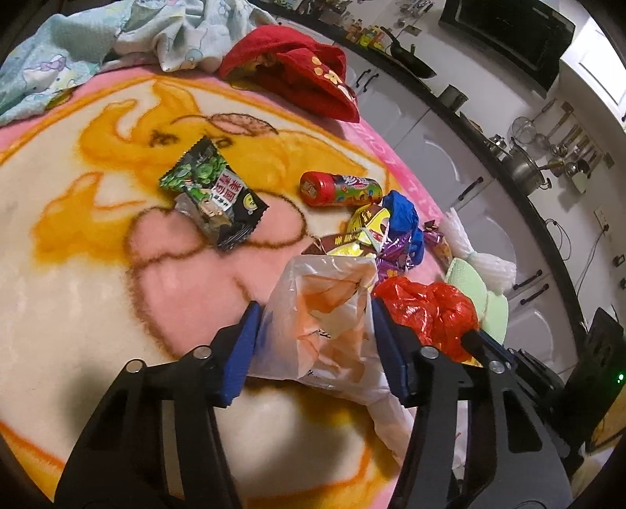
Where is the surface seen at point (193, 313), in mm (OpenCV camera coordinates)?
(-64, 35, 114)

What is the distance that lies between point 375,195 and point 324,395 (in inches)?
7.58

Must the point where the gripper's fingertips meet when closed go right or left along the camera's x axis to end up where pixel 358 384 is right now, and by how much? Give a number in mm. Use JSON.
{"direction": "right", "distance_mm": 22}

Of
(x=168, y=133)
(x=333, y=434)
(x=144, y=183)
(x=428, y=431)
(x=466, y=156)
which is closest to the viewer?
(x=428, y=431)

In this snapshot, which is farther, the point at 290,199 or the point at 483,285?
the point at 483,285

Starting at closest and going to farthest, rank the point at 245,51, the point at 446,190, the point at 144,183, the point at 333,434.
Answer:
the point at 333,434
the point at 144,183
the point at 245,51
the point at 446,190

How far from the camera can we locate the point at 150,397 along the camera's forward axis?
5.5 cm

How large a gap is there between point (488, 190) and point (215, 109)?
86.0cm

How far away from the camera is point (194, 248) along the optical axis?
0.443 ft

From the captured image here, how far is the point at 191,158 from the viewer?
14.6cm

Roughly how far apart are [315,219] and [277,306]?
4.58 inches

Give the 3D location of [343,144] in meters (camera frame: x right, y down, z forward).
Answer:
(0.047, -0.158, 0.339)

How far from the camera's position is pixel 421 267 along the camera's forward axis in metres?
0.263

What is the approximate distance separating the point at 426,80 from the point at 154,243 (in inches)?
69.72

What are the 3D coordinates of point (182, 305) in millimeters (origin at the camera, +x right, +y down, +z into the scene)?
(-70, 31, 113)

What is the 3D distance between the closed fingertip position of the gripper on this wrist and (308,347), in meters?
0.034

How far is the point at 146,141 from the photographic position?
153 millimetres

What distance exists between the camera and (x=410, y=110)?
0.858m

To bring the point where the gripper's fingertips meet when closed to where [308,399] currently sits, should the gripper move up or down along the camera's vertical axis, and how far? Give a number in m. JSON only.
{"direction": "down", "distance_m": 0.052}

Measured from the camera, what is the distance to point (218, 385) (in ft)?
0.204

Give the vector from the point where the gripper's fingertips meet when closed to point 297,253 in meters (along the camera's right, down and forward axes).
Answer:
(-0.011, -0.031, 0.046)

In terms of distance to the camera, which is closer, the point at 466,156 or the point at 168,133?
the point at 168,133

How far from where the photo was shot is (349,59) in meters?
1.044

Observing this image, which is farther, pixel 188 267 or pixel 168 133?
pixel 168 133

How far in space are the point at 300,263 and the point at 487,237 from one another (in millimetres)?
866

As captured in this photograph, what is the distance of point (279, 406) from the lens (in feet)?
0.358

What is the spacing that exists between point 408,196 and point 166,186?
0.342 m
